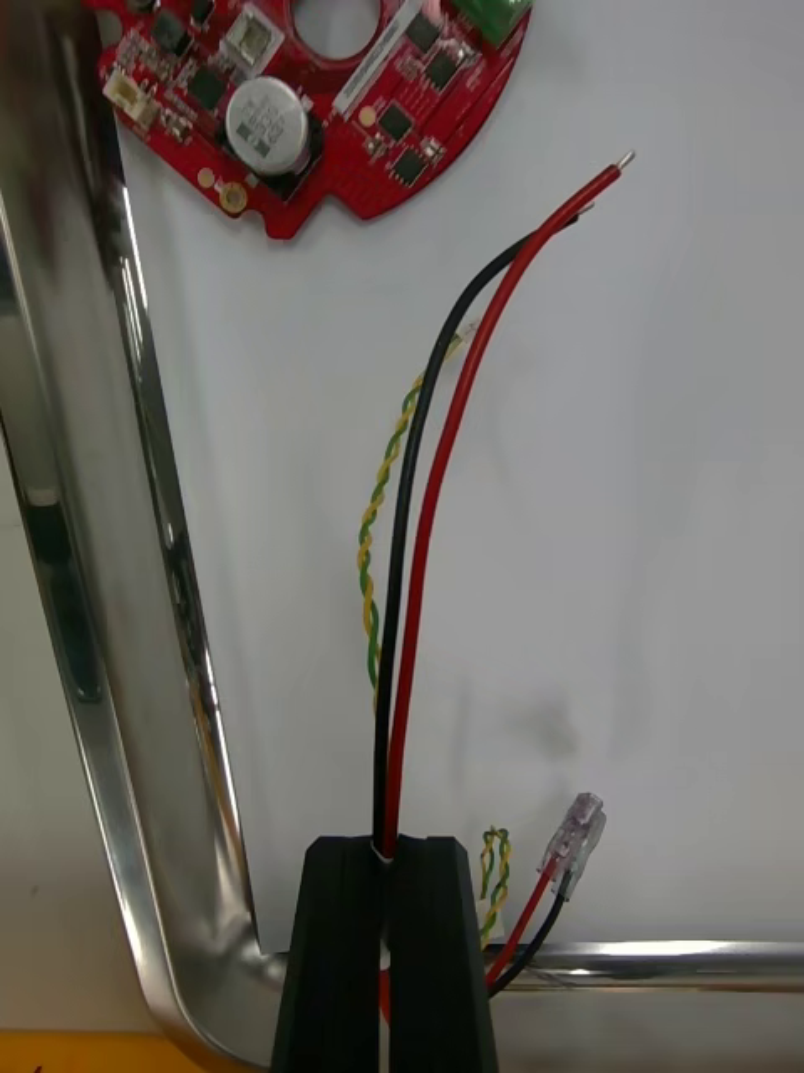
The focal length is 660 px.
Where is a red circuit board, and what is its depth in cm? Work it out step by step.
Location: (355, 158)
Edges: (121, 119), (484, 119)
Size in pixels = 484 - 121 = 363 px
Real size ≈ 7.7 cm
Depth = focal length · real size / size in pixels = 660 · 7.7 / 363 = 14.0 cm
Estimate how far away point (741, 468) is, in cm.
15.4
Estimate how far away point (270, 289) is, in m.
0.154
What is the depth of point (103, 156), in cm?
14.7
